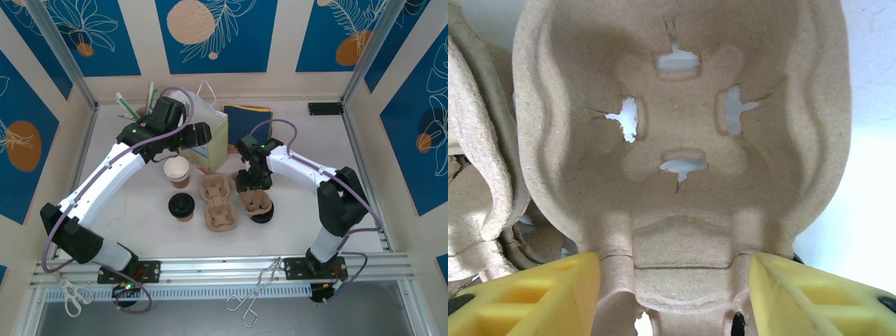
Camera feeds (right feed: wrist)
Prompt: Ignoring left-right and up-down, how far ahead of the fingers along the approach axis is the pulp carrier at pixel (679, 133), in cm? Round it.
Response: 6 centimetres

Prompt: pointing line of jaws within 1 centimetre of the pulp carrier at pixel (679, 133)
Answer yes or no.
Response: no

